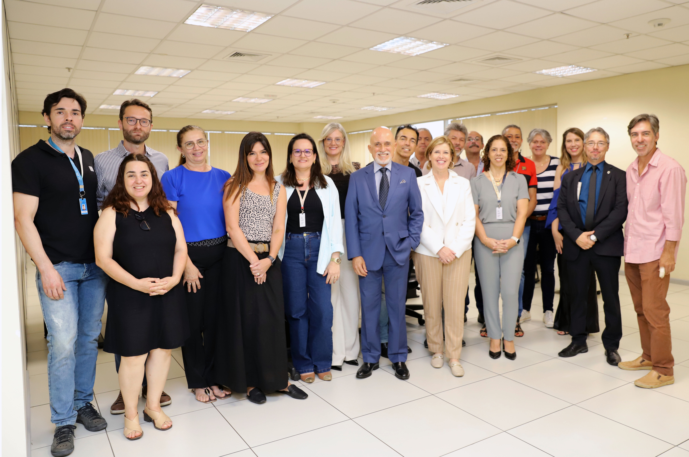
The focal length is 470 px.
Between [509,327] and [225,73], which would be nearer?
[509,327]

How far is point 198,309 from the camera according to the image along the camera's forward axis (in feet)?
10.4

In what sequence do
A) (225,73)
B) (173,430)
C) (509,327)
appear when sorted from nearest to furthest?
(173,430) → (509,327) → (225,73)

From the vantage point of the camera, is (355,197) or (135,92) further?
(135,92)

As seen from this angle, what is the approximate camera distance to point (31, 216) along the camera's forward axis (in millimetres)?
2527

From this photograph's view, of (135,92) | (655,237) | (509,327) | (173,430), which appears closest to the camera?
(173,430)

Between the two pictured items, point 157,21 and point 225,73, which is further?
point 225,73

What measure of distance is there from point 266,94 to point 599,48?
598 cm

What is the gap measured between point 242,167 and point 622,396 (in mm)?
3009

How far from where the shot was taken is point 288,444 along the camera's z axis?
264 centimetres

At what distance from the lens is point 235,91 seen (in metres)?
9.27

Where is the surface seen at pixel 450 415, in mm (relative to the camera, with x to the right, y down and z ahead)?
(668, 1176, 2973)

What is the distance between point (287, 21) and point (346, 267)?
3.01 metres

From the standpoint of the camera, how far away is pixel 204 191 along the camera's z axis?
3104 millimetres

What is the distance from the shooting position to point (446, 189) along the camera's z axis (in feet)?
12.1

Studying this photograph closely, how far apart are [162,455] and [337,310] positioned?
162cm

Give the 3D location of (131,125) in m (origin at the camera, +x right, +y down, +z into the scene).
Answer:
(-1.43, -0.69, 3.17)

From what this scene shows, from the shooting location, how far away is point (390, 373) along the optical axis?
3.67 m

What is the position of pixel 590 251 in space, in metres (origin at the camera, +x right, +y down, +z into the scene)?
(1.98, 0.19, 3.81)

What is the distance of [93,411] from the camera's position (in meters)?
2.91

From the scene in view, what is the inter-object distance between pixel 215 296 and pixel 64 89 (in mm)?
1535

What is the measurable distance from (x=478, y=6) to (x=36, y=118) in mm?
10841

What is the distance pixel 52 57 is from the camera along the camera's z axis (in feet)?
20.6
